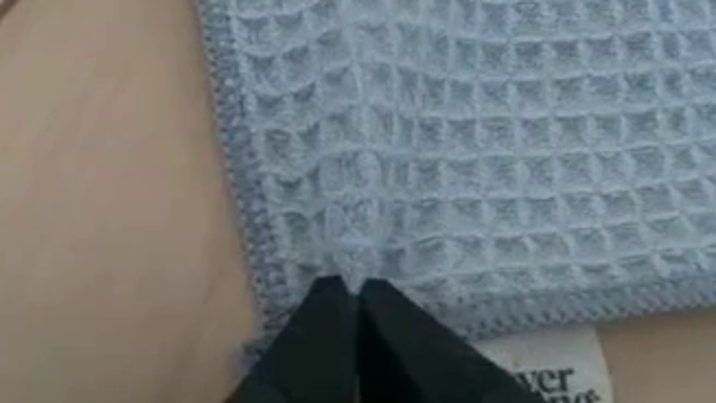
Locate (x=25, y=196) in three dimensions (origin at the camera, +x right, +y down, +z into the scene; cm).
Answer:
(-5.4, -0.1, 11.0)

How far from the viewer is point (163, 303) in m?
0.110

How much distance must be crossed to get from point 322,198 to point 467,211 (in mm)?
25

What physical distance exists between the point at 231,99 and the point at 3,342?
0.053 meters

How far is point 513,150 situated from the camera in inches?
4.94

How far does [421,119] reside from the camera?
0.399 feet

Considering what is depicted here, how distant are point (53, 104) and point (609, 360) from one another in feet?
0.338

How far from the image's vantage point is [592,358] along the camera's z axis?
12.1 cm

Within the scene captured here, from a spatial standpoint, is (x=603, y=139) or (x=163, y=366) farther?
(x=603, y=139)

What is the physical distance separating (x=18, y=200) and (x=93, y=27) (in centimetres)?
3.5

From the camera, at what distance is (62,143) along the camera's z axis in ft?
0.377

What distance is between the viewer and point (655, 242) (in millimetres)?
125

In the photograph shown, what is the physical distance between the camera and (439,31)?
126 mm

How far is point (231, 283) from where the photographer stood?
114 mm

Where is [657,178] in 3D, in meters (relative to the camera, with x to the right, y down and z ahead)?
(0.051, -0.004, 0.130)

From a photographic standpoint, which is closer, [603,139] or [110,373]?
[110,373]
